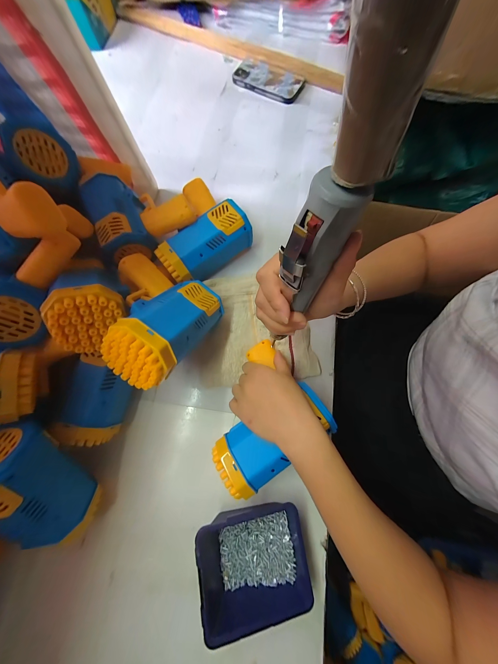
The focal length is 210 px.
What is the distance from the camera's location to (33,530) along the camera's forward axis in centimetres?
22.4

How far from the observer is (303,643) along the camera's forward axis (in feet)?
0.89

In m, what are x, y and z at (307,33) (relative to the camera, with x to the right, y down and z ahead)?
(0.162, -0.831, 0.593)

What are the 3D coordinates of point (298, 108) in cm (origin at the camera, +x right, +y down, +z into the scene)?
(11.8, -52.9, 50.5)

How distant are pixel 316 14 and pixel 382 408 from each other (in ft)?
3.24

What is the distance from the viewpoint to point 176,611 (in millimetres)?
283

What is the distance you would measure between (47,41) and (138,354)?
37.9 centimetres

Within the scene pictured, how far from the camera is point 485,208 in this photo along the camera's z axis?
0.766 feet

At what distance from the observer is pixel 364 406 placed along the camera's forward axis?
1.240 ft

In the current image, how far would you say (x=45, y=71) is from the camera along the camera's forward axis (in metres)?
0.27

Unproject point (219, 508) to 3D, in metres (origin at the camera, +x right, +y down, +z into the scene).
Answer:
(-0.042, 0.256, 0.309)

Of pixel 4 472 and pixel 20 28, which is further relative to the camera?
pixel 20 28

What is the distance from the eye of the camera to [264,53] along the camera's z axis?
0.54 metres

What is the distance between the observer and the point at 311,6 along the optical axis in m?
0.56

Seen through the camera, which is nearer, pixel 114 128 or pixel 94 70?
pixel 94 70

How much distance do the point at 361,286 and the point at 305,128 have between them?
477mm

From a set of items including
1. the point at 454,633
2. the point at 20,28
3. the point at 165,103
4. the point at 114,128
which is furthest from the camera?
the point at 165,103

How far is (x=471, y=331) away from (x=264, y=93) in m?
0.68

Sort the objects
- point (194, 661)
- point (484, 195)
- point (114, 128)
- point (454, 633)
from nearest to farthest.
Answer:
1. point (454, 633)
2. point (194, 661)
3. point (114, 128)
4. point (484, 195)

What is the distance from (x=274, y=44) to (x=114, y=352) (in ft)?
3.23

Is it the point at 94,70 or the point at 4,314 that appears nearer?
the point at 4,314

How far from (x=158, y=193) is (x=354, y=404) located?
0.57 m

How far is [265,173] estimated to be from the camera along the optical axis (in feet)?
1.47
